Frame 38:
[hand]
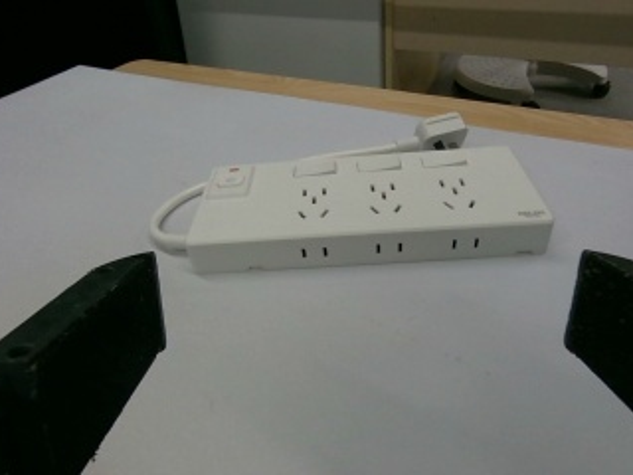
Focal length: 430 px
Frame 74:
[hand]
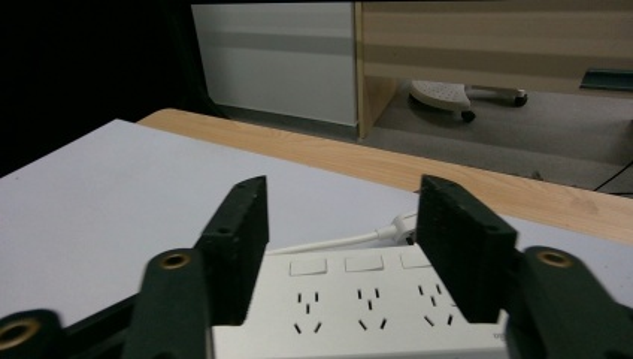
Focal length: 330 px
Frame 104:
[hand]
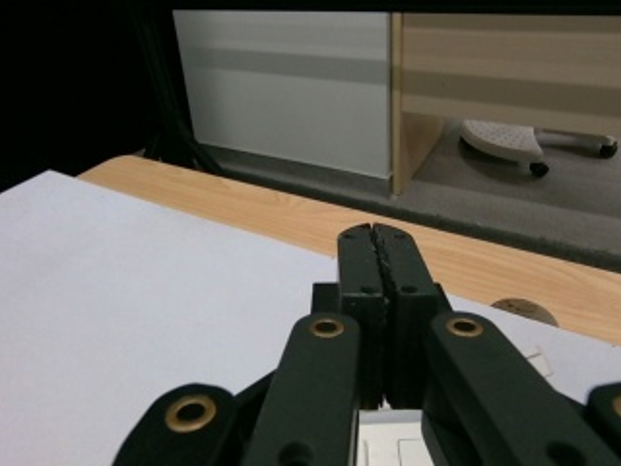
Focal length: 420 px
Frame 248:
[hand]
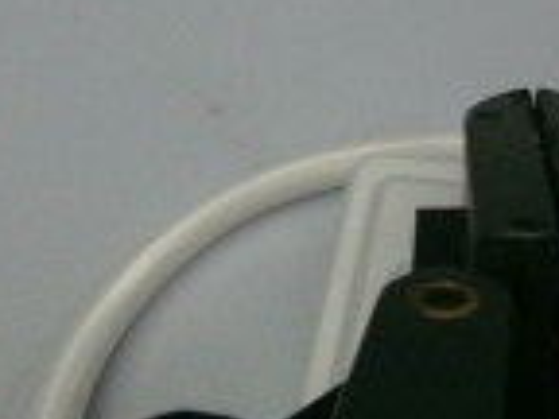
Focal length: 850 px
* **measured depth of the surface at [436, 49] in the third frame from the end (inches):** 49.4
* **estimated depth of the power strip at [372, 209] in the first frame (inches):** 10.2
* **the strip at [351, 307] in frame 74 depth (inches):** 8.9
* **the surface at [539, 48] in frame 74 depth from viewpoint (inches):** 43.7
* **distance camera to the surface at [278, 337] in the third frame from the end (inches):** 8.4
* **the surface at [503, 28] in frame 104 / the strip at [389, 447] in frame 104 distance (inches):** 48.3
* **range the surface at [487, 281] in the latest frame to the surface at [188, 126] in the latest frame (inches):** 3.8
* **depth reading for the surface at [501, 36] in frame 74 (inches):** 44.9
